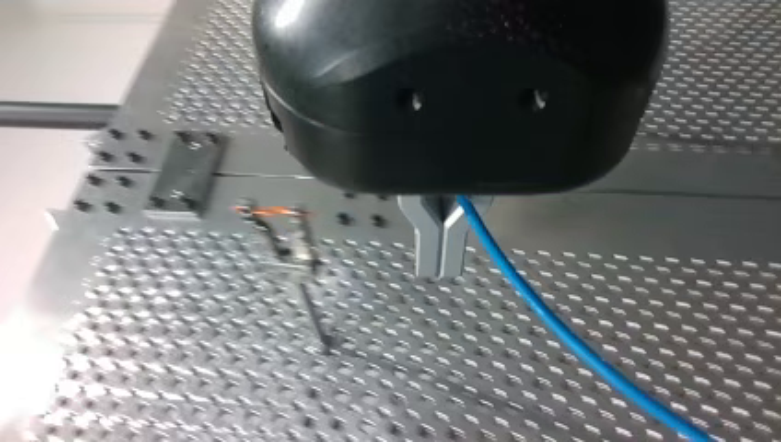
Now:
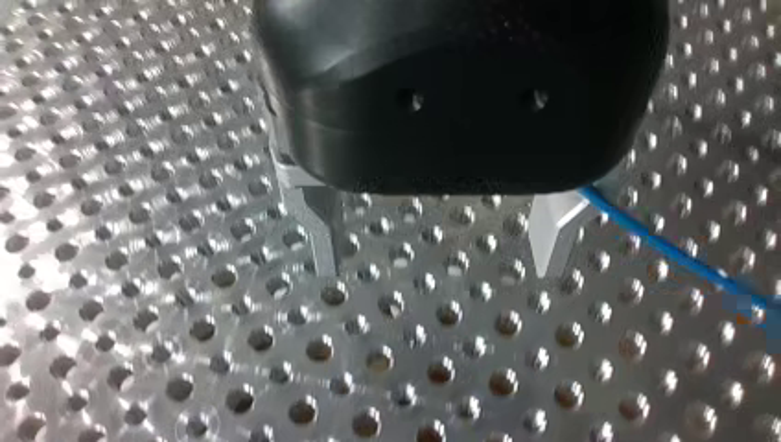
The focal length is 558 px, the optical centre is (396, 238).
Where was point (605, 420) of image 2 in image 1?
out of view
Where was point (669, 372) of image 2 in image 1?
out of view
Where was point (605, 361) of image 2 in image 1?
out of view
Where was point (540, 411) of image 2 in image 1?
out of view
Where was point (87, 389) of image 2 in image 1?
out of view
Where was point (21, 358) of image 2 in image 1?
out of view
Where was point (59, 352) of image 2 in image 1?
out of view
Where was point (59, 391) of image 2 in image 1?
out of view
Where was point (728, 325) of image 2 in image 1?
out of view
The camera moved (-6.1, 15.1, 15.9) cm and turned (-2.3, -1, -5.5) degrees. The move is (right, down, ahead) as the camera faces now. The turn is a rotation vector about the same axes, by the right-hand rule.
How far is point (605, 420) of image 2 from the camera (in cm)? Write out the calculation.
Same point in image 1: out of view, so can't triangulate
Estimated depth ≈ 17.3 cm
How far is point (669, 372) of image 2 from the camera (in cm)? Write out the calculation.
Same point in image 1: out of view, so can't triangulate
Estimated depth ≈ 18.1 cm
